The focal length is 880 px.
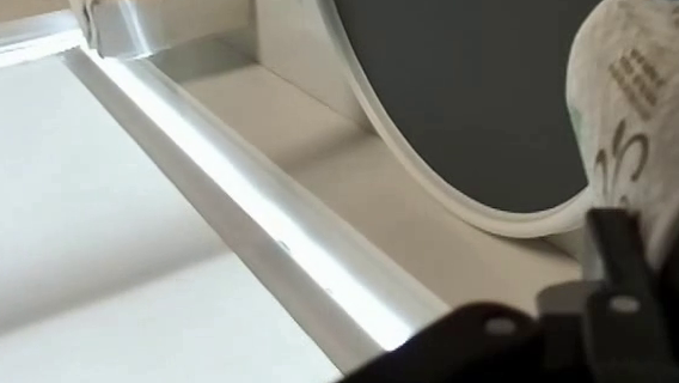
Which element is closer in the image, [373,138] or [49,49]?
[373,138]

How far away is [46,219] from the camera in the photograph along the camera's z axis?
3.359ft

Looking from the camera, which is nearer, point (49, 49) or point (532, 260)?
point (532, 260)

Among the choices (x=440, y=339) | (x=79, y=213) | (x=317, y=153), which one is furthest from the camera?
(x=79, y=213)

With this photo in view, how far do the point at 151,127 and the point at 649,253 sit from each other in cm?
108.5

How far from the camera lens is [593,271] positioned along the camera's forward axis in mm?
147

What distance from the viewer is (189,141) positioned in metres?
1.080

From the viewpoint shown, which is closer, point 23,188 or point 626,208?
point 626,208

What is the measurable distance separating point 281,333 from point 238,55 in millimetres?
501

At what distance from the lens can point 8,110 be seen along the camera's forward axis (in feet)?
4.357

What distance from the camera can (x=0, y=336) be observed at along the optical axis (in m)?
0.836

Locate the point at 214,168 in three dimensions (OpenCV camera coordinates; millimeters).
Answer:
(-137, -27, 1018)

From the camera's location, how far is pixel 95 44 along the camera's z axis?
1.093 meters

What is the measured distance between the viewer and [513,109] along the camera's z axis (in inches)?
23.79

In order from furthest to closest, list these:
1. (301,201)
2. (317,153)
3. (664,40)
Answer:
(317,153) → (301,201) → (664,40)

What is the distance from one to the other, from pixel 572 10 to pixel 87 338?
52.9 cm

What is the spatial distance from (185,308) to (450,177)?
28.5 centimetres

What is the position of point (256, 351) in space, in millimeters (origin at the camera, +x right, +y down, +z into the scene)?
(-68, 136, 770)

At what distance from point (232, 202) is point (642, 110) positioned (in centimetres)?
82.8

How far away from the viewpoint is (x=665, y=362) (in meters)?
0.103

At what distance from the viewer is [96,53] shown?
3.627ft

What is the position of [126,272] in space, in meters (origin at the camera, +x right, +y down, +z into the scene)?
(-0.206, 0.079, 0.909)

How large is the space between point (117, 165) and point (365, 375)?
3.470 feet
